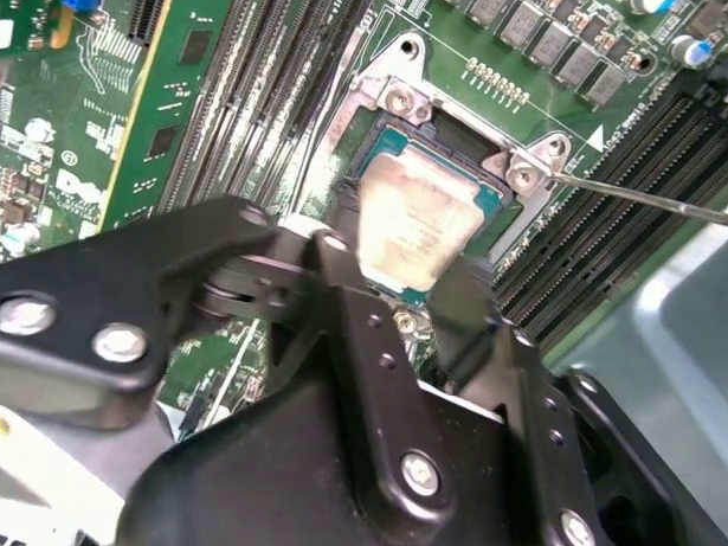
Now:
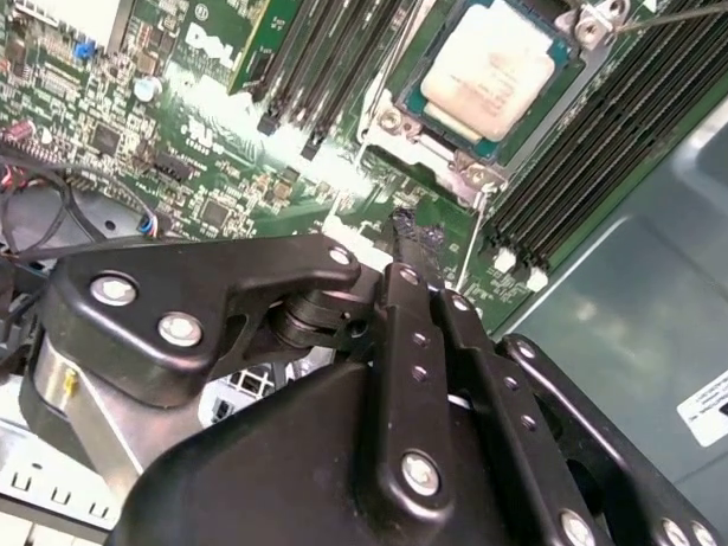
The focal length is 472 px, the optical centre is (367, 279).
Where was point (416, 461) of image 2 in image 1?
on the gripper
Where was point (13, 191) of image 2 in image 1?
out of view
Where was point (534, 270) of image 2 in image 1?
hidden
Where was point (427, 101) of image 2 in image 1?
hidden
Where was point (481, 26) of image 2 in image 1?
[391, 177]
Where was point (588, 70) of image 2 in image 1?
[528, 212]
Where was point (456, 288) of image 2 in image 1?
hidden
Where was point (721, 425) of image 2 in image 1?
out of view
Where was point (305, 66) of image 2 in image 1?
hidden
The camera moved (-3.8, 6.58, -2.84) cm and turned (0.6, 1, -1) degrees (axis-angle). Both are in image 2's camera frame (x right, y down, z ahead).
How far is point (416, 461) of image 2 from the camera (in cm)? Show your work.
Match in image 1: it moves with the camera, so can't triangulate
Depth by eye ≈ 6.3 cm
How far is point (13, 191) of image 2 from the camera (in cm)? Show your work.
Match in image 1: out of view, so can't triangulate
Depth by eye ≈ 22.3 cm
